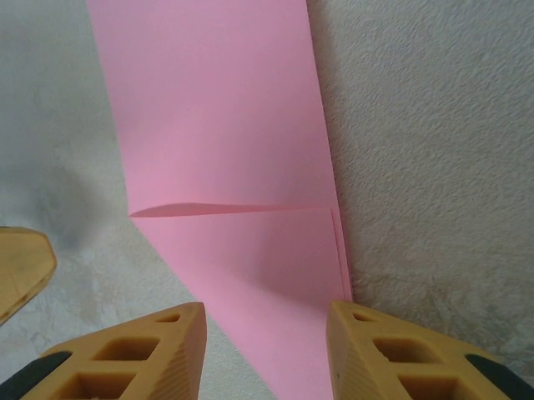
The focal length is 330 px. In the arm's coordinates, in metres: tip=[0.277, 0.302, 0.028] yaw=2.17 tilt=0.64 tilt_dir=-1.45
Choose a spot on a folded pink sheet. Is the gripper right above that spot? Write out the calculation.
Folded pink sheet: pixel (226, 125)
Going straight down, the gripper lands at: (293, 295)
Gap right in the image ~ -0.025 m
Gap up in the image ~ 0.055 m
Image right, in the arm's axes = (cos(yaw), sin(yaw)) = (cos(2.17), sin(2.17)) = (-0.564, 0.826)
Image up, in the arm's axes = (-sin(yaw), cos(yaw)) = (-0.826, -0.564)
Move = gap right * image right + gap up * image up = -0.025 * (-0.564, 0.826) + 0.055 * (-0.826, -0.564) = (-0.031, -0.052) m
Goal = tip + move = (0.277, 0.302) + (-0.031, -0.052) = (0.246, 0.250) m
Distance to move = sqrt((-0.031)**2 + (-0.052)**2) = 0.061 m
Lined up (within 0.02 m)? 0.061 >= 0.02, so no
